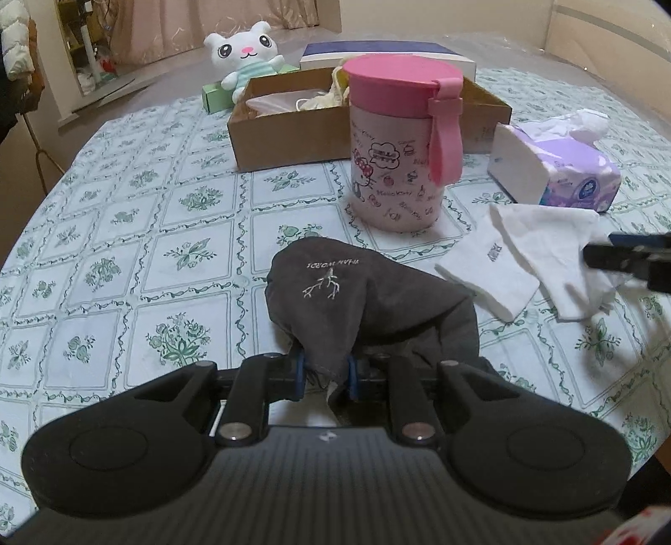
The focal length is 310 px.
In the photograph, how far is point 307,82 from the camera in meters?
0.451

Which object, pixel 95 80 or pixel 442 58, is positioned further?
pixel 95 80

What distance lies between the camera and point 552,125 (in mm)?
246

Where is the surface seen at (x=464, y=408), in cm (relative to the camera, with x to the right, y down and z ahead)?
(3.3, 3.4, 6.5)

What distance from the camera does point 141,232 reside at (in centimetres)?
28.8

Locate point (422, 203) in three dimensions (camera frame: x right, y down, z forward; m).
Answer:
(0.078, -0.051, 0.247)

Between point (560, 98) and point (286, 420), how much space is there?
83.9 cm

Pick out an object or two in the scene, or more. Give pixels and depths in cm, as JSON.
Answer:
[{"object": "purple tissue pack", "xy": [558, 168], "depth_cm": 21.5}, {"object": "white plush", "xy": [248, 55], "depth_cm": 44.2}, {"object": "blue-white box", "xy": [386, 48], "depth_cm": 57.5}, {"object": "open cardboard box", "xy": [294, 138], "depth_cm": 31.8}, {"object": "dark grey cloth", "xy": [369, 302], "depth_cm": 14.3}, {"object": "pink-lidded cup", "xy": [403, 147], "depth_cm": 20.8}]

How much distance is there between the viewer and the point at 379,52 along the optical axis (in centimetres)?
53.2

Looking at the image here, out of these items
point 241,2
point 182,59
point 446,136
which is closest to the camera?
point 446,136

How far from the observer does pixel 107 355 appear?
0.634 ft

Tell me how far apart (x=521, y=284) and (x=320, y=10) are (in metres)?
1.965

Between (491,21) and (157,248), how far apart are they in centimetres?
179.8

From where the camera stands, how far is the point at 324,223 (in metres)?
0.276

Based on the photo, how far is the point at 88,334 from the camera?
0.674 ft

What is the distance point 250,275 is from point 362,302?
0.128m

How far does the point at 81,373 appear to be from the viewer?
181mm

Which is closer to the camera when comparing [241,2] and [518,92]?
[518,92]
